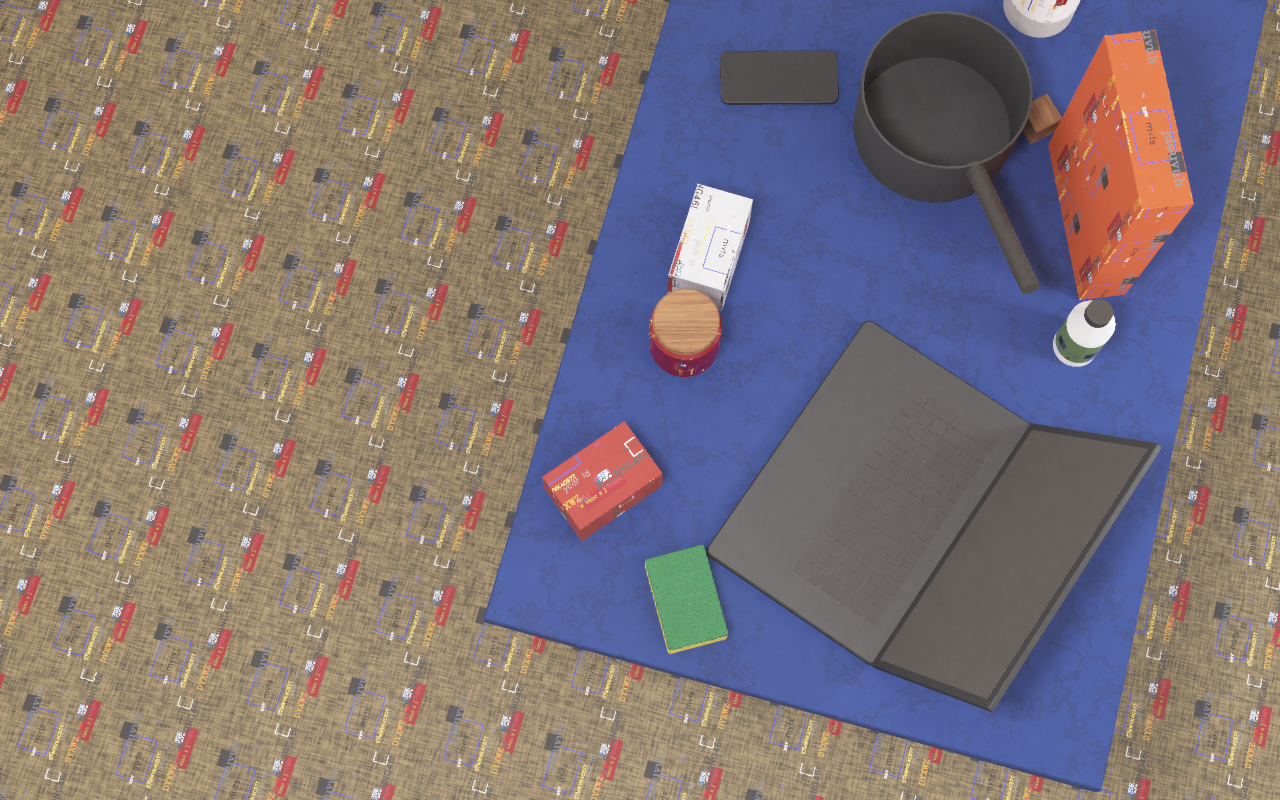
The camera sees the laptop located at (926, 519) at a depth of 2.21 m.
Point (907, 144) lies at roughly 2.34 m from the camera.
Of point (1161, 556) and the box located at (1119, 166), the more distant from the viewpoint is point (1161, 556).
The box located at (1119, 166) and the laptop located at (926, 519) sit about 0.45 m from each other.
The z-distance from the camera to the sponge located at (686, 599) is 2.16 m.
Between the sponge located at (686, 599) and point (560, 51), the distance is 1.24 m.
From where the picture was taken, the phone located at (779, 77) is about 2.36 m away.
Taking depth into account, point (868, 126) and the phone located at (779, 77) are 0.17 m apart.
